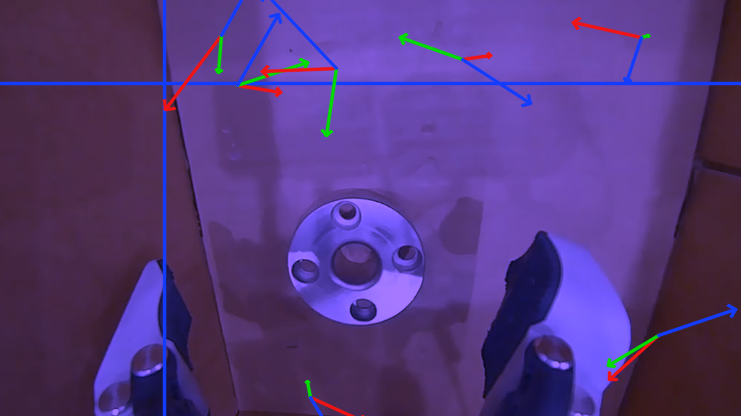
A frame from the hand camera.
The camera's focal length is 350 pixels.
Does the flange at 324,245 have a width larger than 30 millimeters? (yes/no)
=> Yes
